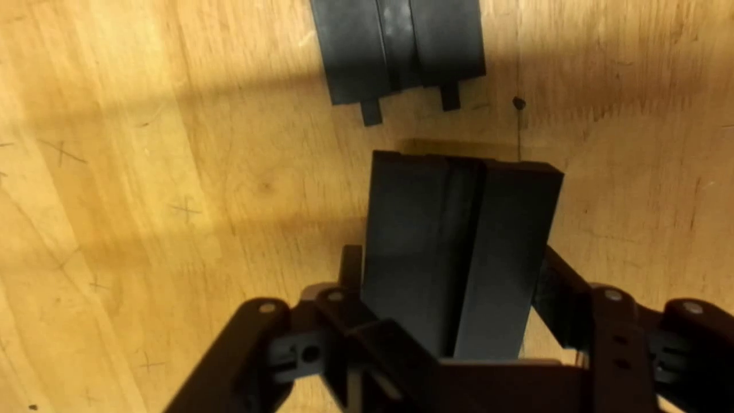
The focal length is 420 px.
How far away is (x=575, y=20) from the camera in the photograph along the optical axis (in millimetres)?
171

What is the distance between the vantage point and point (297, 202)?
0.210 m

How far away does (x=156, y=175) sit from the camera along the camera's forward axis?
0.692 feet

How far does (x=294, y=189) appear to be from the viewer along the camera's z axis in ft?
0.681

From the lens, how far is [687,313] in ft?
0.362

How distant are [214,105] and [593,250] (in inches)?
7.63

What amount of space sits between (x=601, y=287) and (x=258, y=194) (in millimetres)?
154

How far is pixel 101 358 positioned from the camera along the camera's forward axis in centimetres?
25.6

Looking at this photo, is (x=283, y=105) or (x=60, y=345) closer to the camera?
(x=283, y=105)

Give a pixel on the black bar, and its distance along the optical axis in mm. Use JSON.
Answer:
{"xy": [510, 236], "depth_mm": 138}

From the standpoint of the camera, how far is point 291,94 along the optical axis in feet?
0.629

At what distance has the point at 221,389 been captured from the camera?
3.32 inches

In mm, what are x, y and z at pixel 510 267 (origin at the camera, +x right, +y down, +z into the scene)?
(48, 20, 142)

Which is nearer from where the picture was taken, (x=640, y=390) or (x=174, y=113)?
(x=640, y=390)

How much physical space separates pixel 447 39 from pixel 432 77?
0.61 inches

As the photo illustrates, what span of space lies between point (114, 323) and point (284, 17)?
7.76 inches

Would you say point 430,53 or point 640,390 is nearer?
point 640,390

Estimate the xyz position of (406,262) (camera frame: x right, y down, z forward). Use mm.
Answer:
(13, 18, 141)
